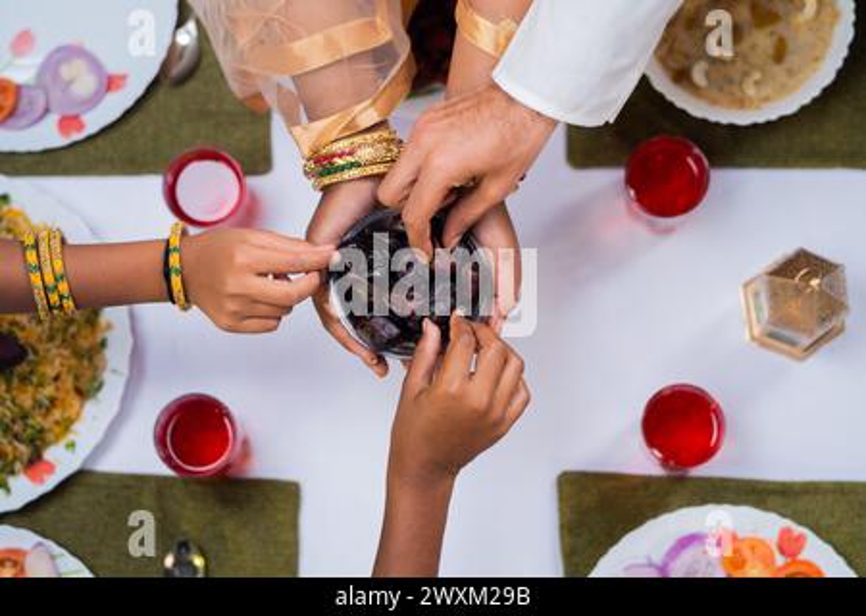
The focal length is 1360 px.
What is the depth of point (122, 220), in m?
1.207
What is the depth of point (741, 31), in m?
1.193
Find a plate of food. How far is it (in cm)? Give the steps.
Pixel: (722, 547)
Endpoints: (612, 547), (832, 547)
Size in the image = 832 - 612 = 220 px
Physical size ≈ 18.2 cm
Distance from the camera = focal length × physical size / size in the image = 1360 × 18.2 / 220 = 112.5 cm
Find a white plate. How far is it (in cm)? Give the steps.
Pixel: (711, 522)
Endpoints: (599, 561), (824, 541)
Size in the image = √((824 - 599)² + (561 - 541)²) = 226 px
Physical size ≈ 18.8 cm
Distance from the camera = focal length × physical size / size in the image = 1360 × 18.8 / 226 = 113.1 cm
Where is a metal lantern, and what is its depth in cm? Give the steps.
Pixel: (797, 305)
Endpoints: (753, 341), (843, 266)
Size in the image = √((843 - 753)² + (341 - 266)²) = 117 px
Physical size ≈ 9.7 cm
Distance from the camera = focal length × physical size / size in the image = 1360 × 9.7 / 117 = 112.8 cm
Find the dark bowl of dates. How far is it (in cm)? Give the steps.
Pixel: (410, 305)
Endpoints: (330, 287), (491, 282)
Size in the image = √((491 - 330)² + (287 - 282)²) = 161 px
Physical size ≈ 12.4 cm
Distance from the camera = focal length × physical size / size in the image = 1360 × 12.4 / 161 = 104.7 cm
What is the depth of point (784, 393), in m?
1.147
